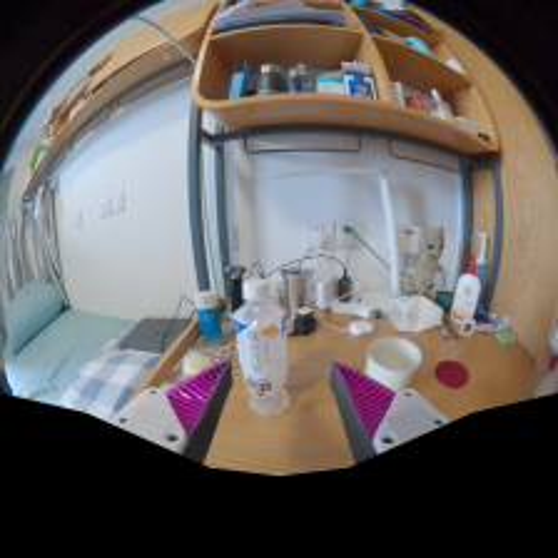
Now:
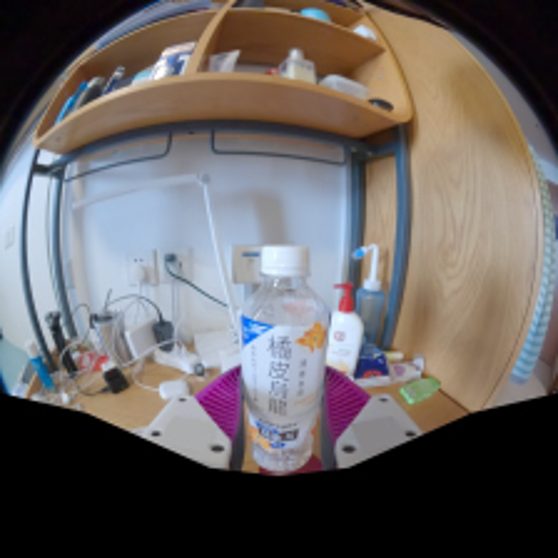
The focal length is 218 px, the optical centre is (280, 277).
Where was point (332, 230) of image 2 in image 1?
[454, 219]
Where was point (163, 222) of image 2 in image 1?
[341, 202]
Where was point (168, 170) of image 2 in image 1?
[342, 161]
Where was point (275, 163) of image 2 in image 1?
[416, 164]
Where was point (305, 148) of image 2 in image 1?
[433, 154]
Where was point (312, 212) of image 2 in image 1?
[442, 204]
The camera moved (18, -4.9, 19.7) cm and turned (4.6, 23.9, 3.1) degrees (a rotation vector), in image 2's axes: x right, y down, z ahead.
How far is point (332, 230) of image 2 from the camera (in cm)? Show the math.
Match in image 1: (454, 219)
Lens distortion: too large to triangulate
Depth by eye: about 57.7 cm
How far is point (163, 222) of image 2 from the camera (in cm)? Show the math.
Match in image 1: (341, 202)
Lens distortion: too large to triangulate
Depth by eye: about 44.0 cm
